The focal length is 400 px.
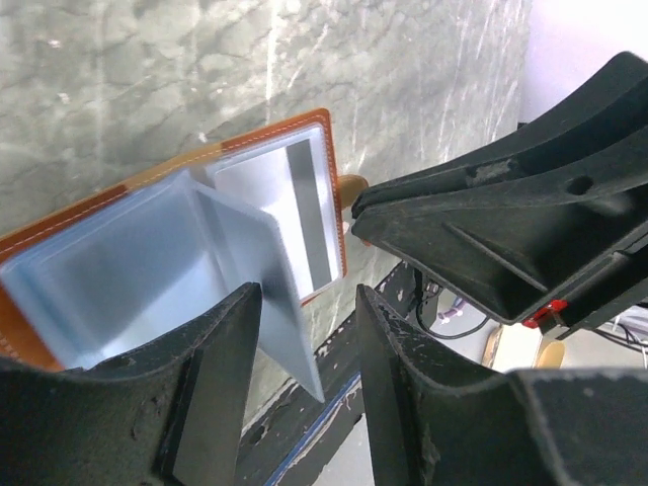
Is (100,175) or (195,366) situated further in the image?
(100,175)

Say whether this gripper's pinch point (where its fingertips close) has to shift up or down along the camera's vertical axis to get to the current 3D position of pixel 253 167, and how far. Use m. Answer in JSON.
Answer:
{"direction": "up", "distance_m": 0.052}

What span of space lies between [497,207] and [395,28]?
173mm

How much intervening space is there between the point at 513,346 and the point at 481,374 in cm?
86.7

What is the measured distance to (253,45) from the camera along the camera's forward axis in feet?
0.571

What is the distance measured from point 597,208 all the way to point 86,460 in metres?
0.162

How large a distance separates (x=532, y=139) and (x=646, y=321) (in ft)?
2.152

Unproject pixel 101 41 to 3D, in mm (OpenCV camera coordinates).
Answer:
(-72, -66, 127)

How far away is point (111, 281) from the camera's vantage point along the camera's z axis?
134mm

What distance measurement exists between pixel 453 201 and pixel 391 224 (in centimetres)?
2.5

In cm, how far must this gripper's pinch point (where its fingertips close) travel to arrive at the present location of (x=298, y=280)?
6.5

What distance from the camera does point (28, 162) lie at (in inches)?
4.70

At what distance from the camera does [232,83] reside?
0.170 m

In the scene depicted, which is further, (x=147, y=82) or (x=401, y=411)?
(x=147, y=82)

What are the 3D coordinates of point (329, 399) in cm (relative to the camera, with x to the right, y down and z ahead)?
(0.5, 11.8, 30.5)

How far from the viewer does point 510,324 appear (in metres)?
0.170

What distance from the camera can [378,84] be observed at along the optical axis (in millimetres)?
259

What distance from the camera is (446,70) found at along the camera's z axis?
334 millimetres

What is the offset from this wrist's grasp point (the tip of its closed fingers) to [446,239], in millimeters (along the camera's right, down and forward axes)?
(49, -21, 13)

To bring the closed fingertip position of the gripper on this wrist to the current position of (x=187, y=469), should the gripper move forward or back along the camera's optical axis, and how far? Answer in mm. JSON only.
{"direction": "back", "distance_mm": 71}

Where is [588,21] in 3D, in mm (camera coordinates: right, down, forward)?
(342, -288, 505)

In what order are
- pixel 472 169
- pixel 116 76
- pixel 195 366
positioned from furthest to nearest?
pixel 472 169
pixel 116 76
pixel 195 366

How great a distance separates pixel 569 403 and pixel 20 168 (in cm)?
14.5

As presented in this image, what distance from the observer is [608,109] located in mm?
145

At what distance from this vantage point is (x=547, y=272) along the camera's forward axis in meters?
0.157

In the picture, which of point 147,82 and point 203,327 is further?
point 147,82

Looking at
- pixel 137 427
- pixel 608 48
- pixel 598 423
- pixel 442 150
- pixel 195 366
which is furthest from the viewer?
pixel 608 48
